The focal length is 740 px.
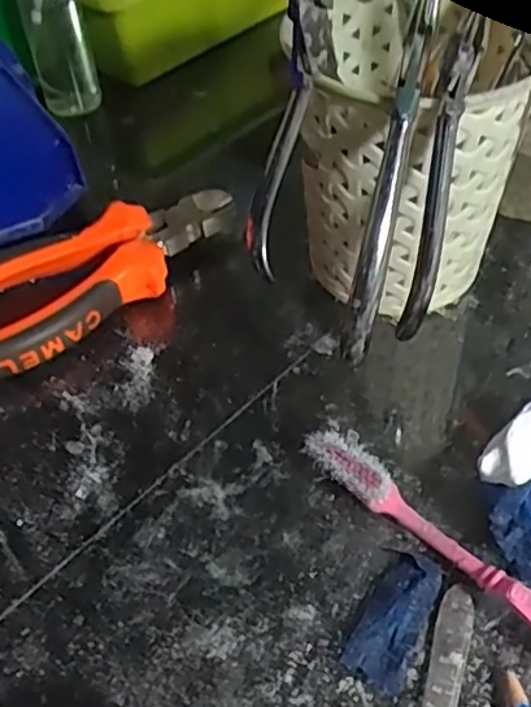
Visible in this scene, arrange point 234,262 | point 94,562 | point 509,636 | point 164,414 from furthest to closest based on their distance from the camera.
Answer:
point 234,262
point 164,414
point 94,562
point 509,636

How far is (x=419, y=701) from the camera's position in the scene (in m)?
0.225

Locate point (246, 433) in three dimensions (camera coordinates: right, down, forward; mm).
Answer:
(-8, 33, 302)

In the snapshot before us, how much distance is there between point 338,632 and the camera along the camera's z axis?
0.796 feet

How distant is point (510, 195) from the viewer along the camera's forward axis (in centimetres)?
38.3

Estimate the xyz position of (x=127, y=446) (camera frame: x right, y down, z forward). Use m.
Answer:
(-0.056, 0.038, 0.299)

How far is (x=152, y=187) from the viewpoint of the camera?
524 millimetres

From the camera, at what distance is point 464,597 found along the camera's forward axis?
247mm

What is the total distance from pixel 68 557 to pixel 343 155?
0.184 metres

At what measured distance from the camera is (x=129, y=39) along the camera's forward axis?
454 millimetres

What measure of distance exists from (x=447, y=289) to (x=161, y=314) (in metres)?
0.135

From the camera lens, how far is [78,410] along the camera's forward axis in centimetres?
31.3

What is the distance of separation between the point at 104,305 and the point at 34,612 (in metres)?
0.140

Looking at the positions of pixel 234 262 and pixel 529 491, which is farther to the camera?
pixel 234 262

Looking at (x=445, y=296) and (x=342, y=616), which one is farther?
(x=445, y=296)

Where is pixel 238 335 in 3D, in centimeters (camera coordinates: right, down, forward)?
(-1.2, -0.8, 34.0)

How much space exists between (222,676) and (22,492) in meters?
0.108

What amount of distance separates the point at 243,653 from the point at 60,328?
0.160 m

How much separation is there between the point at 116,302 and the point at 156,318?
23mm

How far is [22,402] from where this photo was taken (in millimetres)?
317

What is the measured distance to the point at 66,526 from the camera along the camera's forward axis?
10.86 inches

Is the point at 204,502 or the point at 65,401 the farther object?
the point at 65,401

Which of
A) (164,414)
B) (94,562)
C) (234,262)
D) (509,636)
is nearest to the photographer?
(509,636)
